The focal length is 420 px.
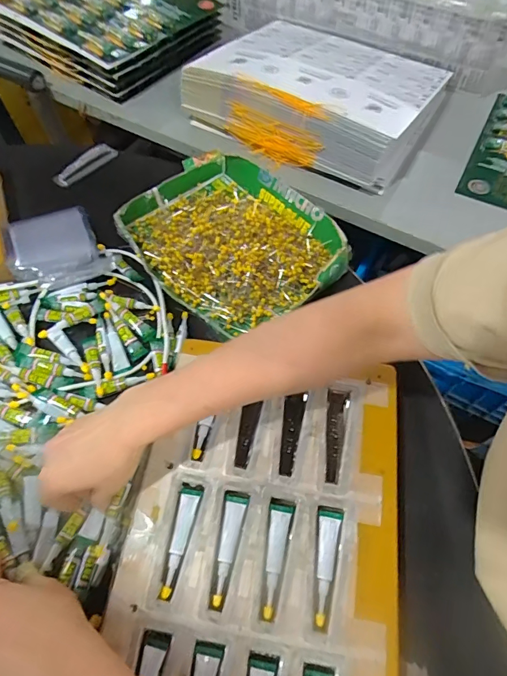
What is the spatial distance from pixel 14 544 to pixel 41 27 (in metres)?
0.763

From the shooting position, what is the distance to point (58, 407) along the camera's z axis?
43.4 centimetres

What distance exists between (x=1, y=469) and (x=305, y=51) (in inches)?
28.66

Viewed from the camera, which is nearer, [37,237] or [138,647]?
[138,647]

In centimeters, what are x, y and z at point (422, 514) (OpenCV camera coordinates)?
(16.4, 17.1, 40.6)

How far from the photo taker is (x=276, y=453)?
15.38 inches

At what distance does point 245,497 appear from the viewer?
0.374 metres

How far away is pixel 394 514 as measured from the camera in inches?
14.35

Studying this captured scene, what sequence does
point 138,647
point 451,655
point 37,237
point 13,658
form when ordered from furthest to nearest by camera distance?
point 37,237 > point 451,655 > point 138,647 > point 13,658

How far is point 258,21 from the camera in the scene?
0.774 meters

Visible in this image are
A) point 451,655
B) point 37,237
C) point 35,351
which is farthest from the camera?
point 37,237

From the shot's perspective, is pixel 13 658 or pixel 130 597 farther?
pixel 130 597

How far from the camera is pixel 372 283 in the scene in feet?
1.075

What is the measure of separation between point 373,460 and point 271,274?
24.9 cm

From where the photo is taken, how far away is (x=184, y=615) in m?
0.328

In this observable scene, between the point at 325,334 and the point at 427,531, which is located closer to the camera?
the point at 325,334

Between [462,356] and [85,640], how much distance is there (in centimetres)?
31.4

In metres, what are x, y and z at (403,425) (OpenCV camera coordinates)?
(0.159, 0.093, 0.445)

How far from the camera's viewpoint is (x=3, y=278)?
0.511 metres

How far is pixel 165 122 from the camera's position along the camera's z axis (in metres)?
0.668

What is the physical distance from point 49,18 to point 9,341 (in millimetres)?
584

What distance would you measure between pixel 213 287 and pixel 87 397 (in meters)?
0.192

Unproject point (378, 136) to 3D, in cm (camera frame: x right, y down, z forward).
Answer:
(16.6, -26.7, 55.3)
